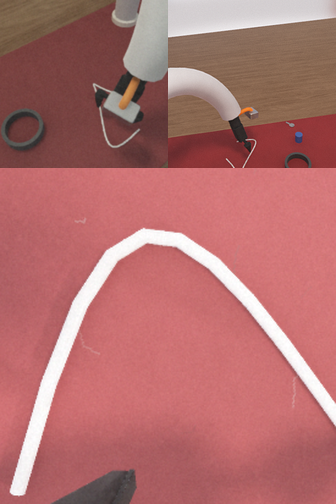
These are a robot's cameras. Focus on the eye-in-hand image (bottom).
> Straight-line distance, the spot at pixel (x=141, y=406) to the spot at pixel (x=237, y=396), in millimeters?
27
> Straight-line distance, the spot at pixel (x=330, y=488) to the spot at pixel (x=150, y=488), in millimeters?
53
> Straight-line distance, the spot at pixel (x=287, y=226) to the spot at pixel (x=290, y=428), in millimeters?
58
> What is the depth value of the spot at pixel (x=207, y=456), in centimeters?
14.7
